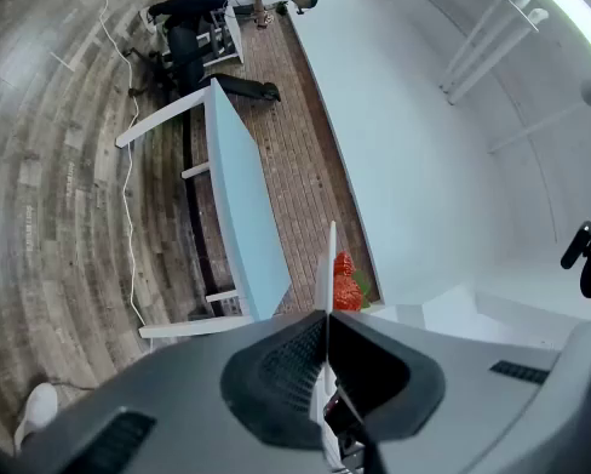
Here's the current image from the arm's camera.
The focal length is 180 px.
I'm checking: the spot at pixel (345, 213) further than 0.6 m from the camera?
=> Yep.
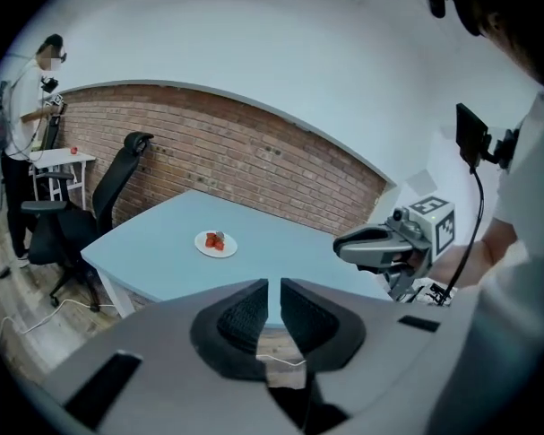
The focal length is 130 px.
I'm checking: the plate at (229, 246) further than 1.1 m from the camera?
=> Nope.
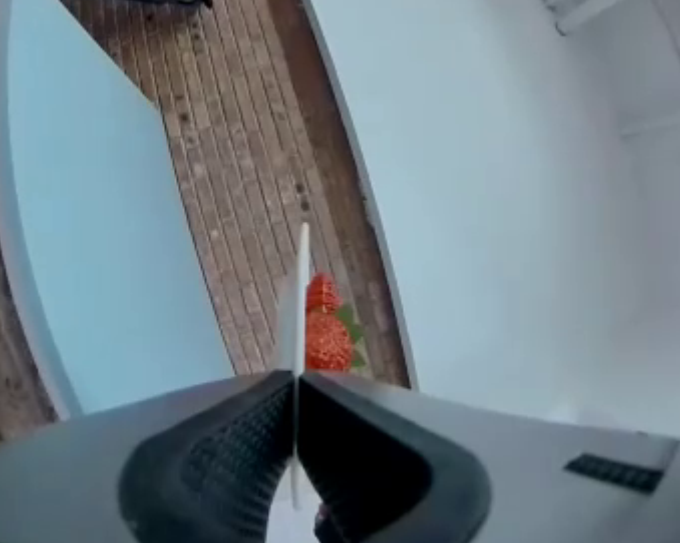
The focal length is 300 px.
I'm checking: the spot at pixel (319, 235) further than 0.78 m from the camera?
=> Yep.
